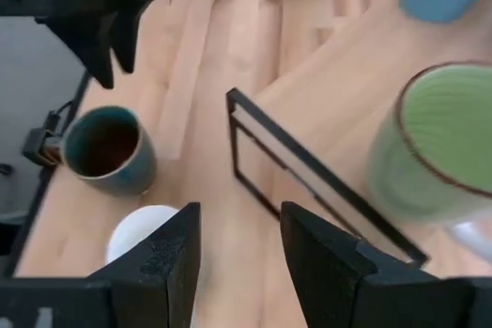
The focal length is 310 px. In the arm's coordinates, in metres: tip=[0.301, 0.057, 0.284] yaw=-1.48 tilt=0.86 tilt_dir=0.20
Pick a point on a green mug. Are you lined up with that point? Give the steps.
Green mug: at (453, 145)
Going straight down, the gripper lands at: (255, 292)
Error right in the image ≈ 0.150 m
Error up in the image ≈ 0.078 m
Image right, in the arm's axes = (cos(yaw), sin(yaw)) = (cos(-1.48), sin(-1.48)) = (0.091, -0.996)
Image up, in the arm's axes = (-sin(yaw), cos(yaw)) = (0.996, 0.091)
Move = error right × image right + error up × image up = 0.150 × (0.091, -0.996) + 0.078 × (0.996, 0.091) = (0.091, -0.142) m
New position = tip + move = (0.301, 0.057) + (0.091, -0.142) = (0.392, -0.085) m
Distance to move = √(0.091² + (-0.142)²) = 0.169 m
Lined up (within 0.02 m)? 0.169 ≥ 0.02, so no
